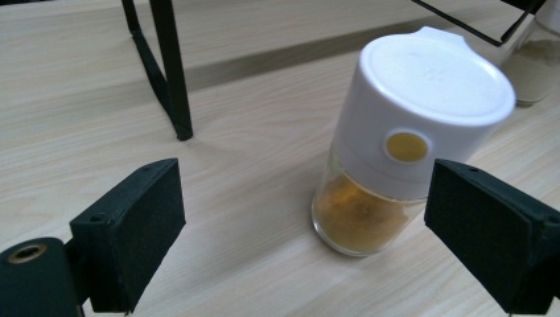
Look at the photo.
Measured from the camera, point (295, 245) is one hundred eighty-four millimetres away.
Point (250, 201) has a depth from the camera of two hundred one millimetres.
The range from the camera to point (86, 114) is two hundred forty-one millimetres.
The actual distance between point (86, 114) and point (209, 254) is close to one hundred sixty-eight millimetres.
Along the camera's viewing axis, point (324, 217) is one hundred seventy millimetres out.
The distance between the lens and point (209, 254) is one hundred seventy-five millimetres.
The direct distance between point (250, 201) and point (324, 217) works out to fifty-seven millimetres.
